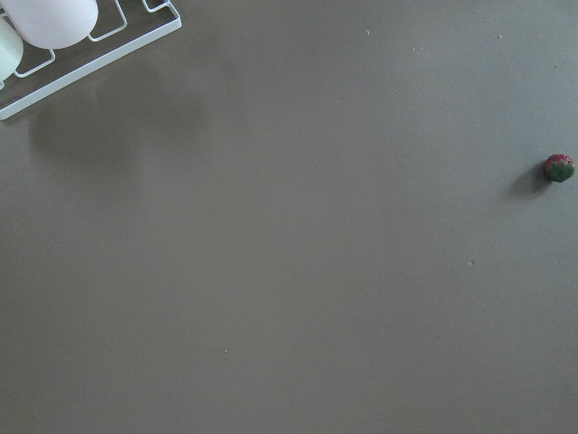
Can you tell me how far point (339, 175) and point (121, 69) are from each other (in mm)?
276

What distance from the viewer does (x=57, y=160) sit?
1.458 ft

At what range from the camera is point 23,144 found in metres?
0.45

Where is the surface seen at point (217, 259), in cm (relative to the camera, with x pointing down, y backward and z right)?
(4.2, -43.6, -7.5)

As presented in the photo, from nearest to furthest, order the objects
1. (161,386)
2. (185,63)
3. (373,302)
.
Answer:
1. (161,386)
2. (373,302)
3. (185,63)

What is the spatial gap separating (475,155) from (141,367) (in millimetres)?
434

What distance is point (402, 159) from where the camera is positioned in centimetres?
48.6

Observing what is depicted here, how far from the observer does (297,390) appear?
41.4 centimetres

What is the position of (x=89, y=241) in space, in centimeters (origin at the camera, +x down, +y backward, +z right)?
(2.3, -42.8, -20.3)

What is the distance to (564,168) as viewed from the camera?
48.8cm

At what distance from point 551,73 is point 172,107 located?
47.7 cm

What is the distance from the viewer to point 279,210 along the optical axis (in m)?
0.46

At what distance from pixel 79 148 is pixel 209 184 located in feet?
0.47

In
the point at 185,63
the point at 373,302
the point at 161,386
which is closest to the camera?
the point at 161,386

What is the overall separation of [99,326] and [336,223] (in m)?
0.26

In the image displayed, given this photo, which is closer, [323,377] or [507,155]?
[323,377]

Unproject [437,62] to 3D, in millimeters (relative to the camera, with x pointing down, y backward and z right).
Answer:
(-195, -524, 185)

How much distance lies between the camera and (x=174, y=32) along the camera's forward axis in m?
0.50

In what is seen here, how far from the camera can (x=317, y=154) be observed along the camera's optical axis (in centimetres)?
47.7

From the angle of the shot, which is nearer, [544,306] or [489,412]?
[489,412]

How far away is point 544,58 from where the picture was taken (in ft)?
1.78

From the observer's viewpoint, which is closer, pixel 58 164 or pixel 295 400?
pixel 295 400

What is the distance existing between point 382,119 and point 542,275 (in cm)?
25.1
